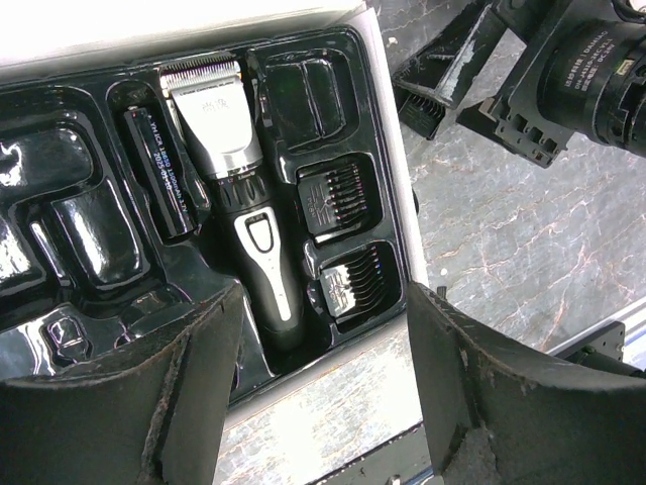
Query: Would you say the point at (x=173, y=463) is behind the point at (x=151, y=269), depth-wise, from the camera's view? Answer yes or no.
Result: no
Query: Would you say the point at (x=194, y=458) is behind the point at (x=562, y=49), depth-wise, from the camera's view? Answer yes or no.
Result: no
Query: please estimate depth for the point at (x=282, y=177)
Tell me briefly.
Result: Depth: 22.7 cm.
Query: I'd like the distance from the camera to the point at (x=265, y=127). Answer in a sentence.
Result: The depth is 22.6 cm.
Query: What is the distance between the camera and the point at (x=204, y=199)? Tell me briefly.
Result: Around 21.1 cm.
